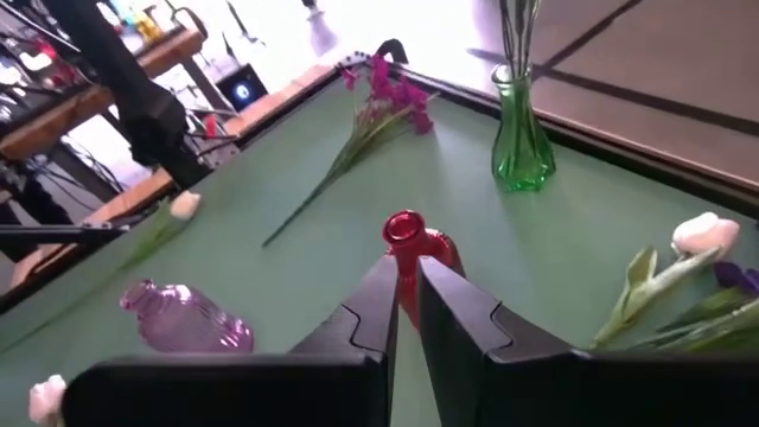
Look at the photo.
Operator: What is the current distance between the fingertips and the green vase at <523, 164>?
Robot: approximately 33 centimetres
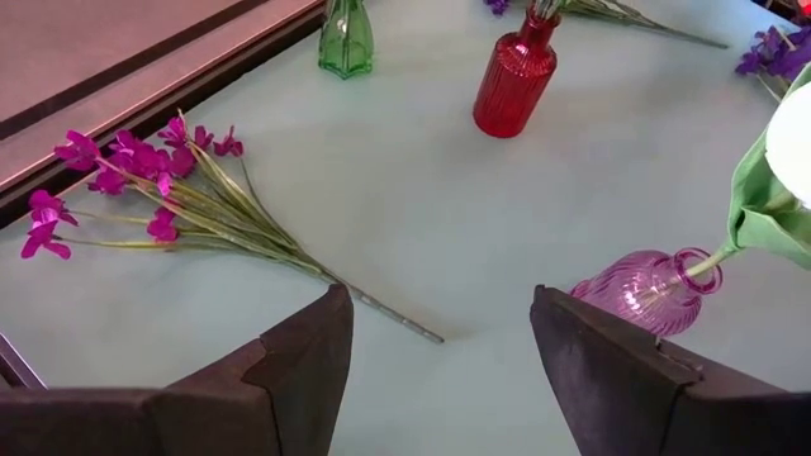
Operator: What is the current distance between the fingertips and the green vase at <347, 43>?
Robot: approximately 38 centimetres
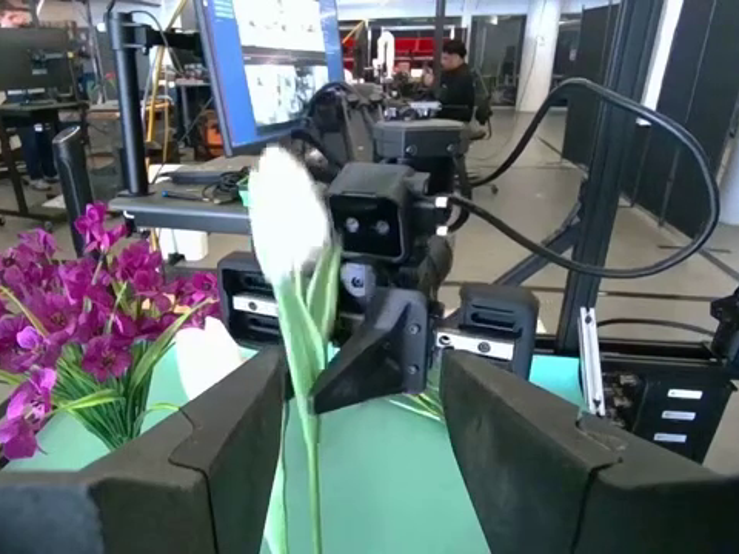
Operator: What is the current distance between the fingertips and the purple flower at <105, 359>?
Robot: approximately 27 centimetres
